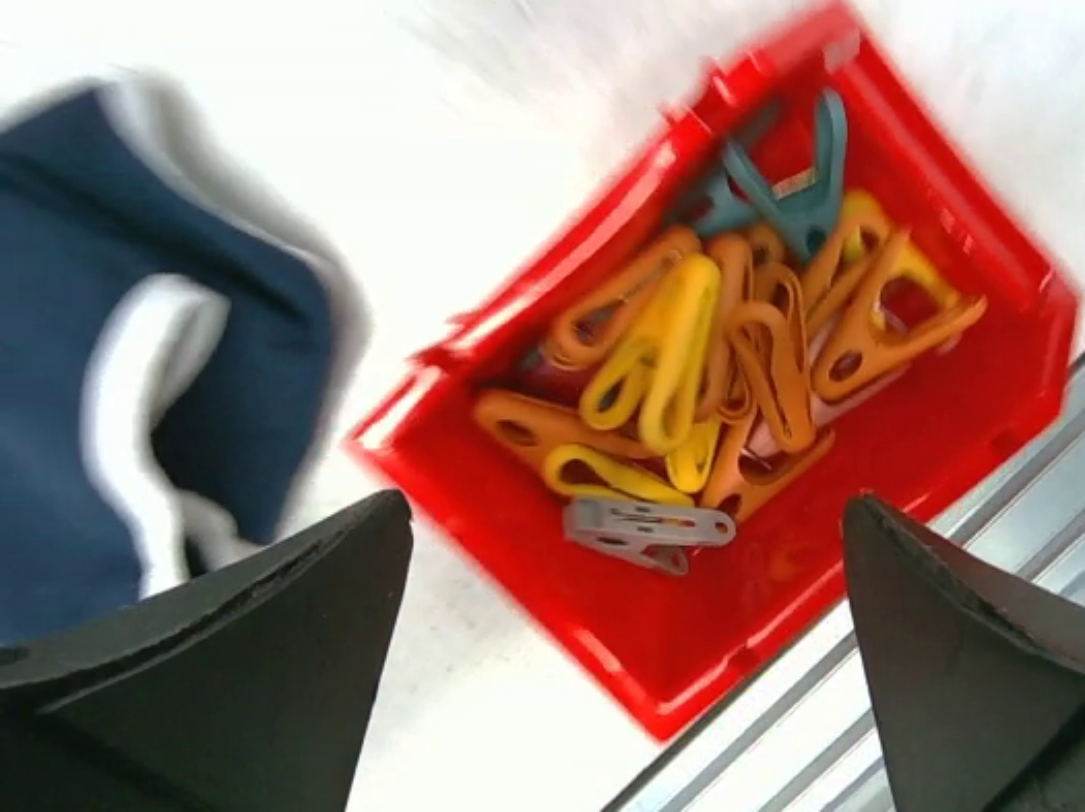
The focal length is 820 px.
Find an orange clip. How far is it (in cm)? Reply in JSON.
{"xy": [585, 333], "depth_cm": 23.5}
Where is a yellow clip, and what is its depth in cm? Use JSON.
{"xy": [616, 480], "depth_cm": 26.1}
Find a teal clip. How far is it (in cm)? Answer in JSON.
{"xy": [807, 215], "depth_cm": 24.1}
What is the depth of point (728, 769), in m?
0.32
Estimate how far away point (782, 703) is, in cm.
31.1
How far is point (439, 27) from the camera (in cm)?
26.2
